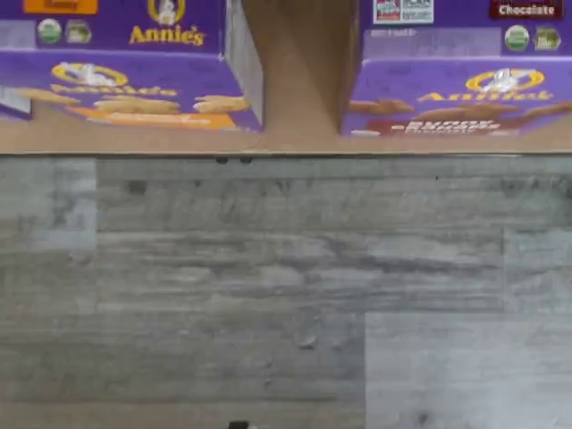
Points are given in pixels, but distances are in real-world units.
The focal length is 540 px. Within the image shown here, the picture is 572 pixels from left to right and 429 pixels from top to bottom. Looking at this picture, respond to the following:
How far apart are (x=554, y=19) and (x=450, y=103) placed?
0.261 feet

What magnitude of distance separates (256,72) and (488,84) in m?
0.16

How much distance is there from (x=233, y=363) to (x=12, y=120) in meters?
0.28

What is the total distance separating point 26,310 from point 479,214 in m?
0.43

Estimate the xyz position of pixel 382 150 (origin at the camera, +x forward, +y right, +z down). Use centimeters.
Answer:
(43.0, 7.1, -5.9)

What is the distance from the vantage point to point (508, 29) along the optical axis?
0.22 m

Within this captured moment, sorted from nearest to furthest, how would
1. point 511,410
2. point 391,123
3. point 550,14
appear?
point 550,14, point 391,123, point 511,410

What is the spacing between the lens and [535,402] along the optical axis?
19.36 inches

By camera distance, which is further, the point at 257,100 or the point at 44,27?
the point at 257,100

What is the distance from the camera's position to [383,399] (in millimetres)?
496

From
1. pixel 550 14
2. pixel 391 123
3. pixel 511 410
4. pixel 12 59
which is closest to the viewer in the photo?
pixel 550 14

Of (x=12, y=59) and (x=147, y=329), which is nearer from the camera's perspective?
(x=12, y=59)

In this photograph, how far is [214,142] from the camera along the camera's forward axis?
431 mm

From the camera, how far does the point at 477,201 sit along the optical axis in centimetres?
49.2

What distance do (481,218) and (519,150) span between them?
0.281 feet

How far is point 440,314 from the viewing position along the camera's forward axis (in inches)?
19.44

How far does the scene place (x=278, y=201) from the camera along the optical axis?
49.8 centimetres

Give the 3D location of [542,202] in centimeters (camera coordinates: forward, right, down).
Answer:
(49.1, 22.5, -2.0)

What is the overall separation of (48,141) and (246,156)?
0.519 ft

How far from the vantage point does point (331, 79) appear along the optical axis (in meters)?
0.43

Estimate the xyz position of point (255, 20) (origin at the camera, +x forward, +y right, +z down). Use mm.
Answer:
(426, -30, -160)

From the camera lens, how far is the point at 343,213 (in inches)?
19.56

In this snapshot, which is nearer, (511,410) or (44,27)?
(44,27)
